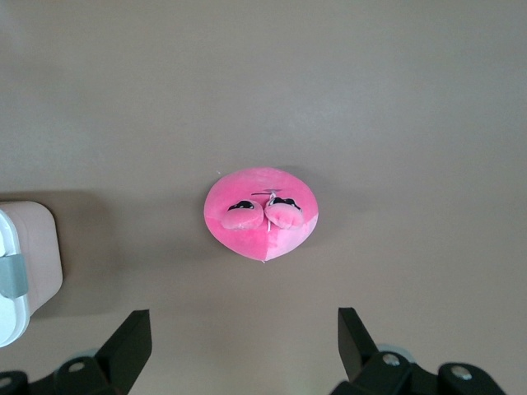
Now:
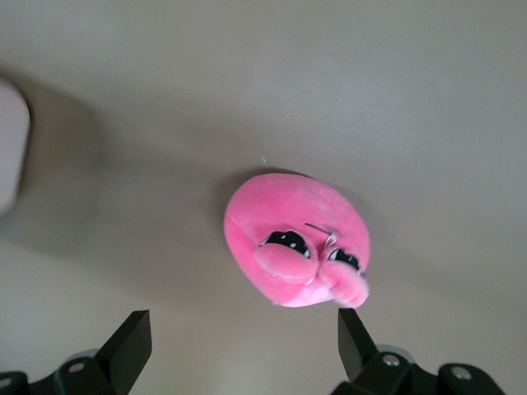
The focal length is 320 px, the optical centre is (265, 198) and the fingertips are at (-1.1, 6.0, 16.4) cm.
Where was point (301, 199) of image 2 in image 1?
[244, 181]
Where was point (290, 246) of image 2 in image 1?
[239, 207]
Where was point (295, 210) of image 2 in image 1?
[241, 189]
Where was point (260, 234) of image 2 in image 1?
[223, 213]
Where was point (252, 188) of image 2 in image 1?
[212, 190]
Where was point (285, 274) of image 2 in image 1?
[239, 223]
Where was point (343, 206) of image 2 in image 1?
[278, 174]
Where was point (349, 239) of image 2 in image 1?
[288, 192]
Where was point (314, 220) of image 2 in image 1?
[257, 190]
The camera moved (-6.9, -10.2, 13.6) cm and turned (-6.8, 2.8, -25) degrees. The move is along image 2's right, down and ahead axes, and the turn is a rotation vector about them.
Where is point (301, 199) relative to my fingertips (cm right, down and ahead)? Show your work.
Same point in image 1: (244, 181)
Lens distortion: small
With the camera's turn undone = (244, 181) rotated by (6.8, -2.8, 25) degrees = (246, 133)
Shift in y = 133 - 199 = -66 px
Pixels from centre = 133 - 198 = -65 px
Depth = (focal length * move down - pixels from centre * move ahead) / shift = (320 * (-10.2) - (-65) * 13.6) / (-66) = (-3264 - (-884)) / (-66) = -2380 / (-66) = 36.1 cm
Right of the camera = (x - centre x) * depth / focal length = (301 - 265) * 36.1 / 320 = 4.1 cm
Down from the camera = (y - centre y) * depth / focal length = (199 - 198) * 36.1 / 320 = 0.1 cm
Offset = (right, down, depth) - fingertips = (4.1, 0.1, 36.1) - (-1.1, 6.0, 16.4) = (5.2, -5.9, 19.7) cm
Between the fingers? no
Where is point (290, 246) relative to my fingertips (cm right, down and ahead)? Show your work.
Same point in image 1: (239, 207)
Lens distortion: small
With the camera's turn undone = (239, 207) rotated by (6.8, -2.8, 25) degrees = (230, 155)
Shift in y = 155 - 246 = -91 px
Pixels from centre = 155 - 198 = -43 px
Depth = (focal length * move down - pixels from centre * move ahead) / shift = (320 * (-10.2) - (-43) * 13.6) / (-91) = (-3264 - (-584.8)) / (-91) = -2679.2 / (-91) = 29.4 cm
Right of the camera = (x - centre x) * depth / focal length = (290 - 265) * 29.4 / 320 = 2.3 cm
Down from the camera = (y - centre y) * depth / focal length = (246 - 198) * 29.4 / 320 = 4.4 cm
Offset = (right, down, depth) - fingertips = (2.3, 4.4, 29.4) - (-1.1, 6.0, 16.4) = (3.4, -1.6, 13.0) cm
Between the fingers? no
